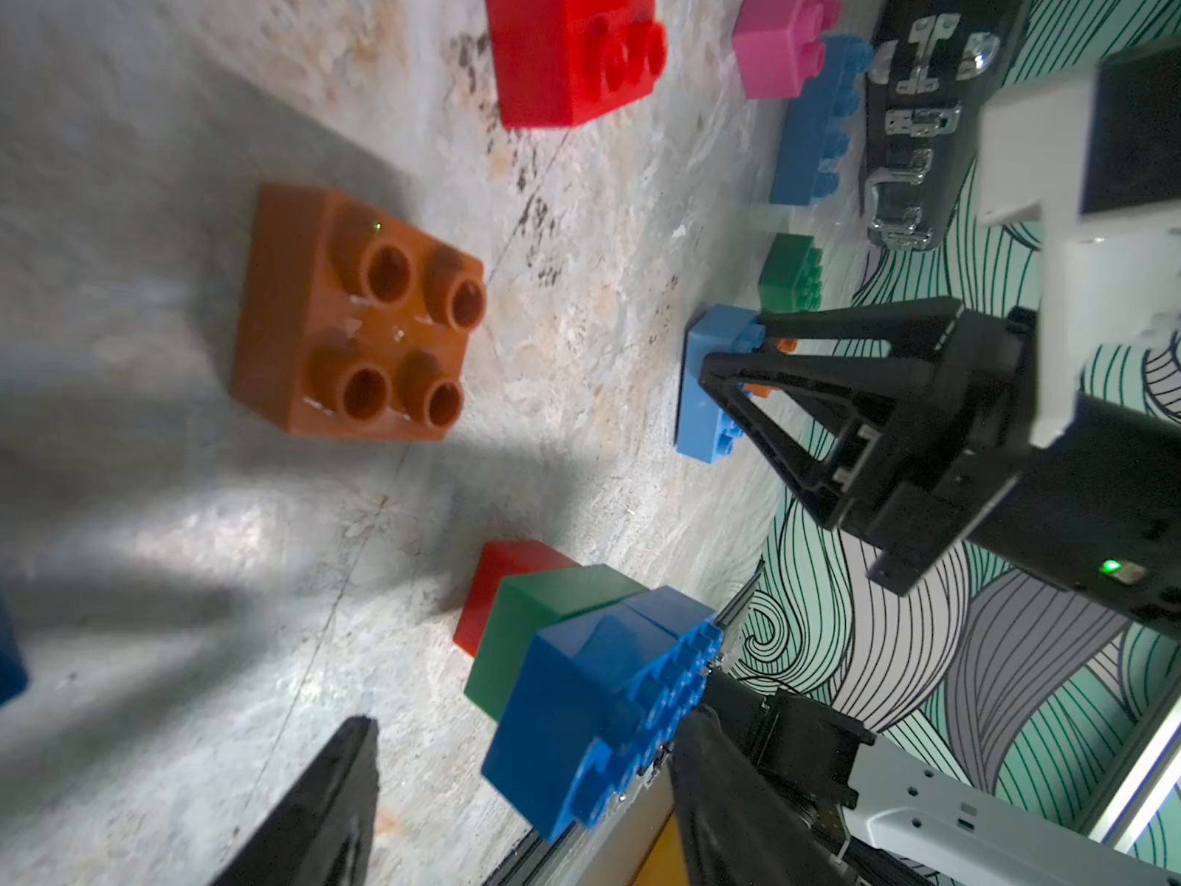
For my lab report, what is the width of the brown square brick at (356, 315)?
A) 37 millimetres B) 84 millimetres C) 56 millimetres
A)
